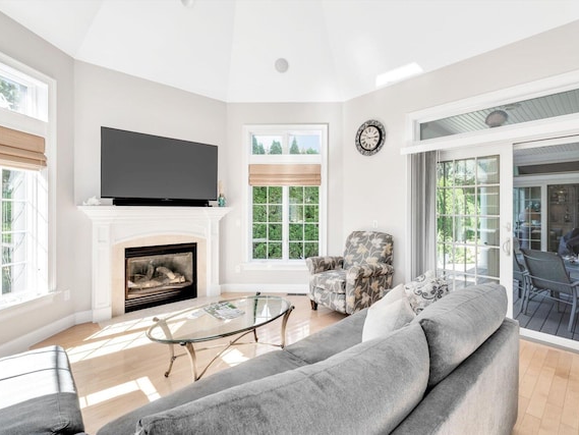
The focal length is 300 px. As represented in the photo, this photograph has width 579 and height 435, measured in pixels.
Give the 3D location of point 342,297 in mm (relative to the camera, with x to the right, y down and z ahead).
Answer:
(608, 911, 3421)

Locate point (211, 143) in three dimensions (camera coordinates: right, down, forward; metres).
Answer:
(-1.16, -1.11, 4.62)

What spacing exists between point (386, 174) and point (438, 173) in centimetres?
66

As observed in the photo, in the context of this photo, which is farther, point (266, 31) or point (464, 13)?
point (266, 31)

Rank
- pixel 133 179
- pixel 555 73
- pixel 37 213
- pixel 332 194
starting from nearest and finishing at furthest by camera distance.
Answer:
pixel 555 73 → pixel 37 213 → pixel 133 179 → pixel 332 194

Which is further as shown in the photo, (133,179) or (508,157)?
(133,179)

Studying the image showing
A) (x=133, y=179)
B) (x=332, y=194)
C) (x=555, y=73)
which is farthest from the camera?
(x=332, y=194)

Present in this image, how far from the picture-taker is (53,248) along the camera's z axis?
3.31 metres

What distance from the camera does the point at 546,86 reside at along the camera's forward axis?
2661 mm

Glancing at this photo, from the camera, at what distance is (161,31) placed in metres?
3.73

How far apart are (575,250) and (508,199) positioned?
29.5 inches

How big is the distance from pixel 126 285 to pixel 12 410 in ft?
9.33

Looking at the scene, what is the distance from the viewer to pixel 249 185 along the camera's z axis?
4771 millimetres

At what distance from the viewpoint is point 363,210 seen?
4.28 meters

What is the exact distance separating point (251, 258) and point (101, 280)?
6.54 ft

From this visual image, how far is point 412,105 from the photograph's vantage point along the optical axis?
146 inches

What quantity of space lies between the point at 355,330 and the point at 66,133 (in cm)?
362

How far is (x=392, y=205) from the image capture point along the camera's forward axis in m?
3.94

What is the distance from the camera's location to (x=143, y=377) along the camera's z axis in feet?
7.89

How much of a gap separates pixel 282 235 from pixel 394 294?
322 cm

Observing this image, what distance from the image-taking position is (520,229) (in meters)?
3.18

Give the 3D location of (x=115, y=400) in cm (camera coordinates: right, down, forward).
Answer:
(-117, 124, 212)

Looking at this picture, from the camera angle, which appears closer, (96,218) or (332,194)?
(96,218)
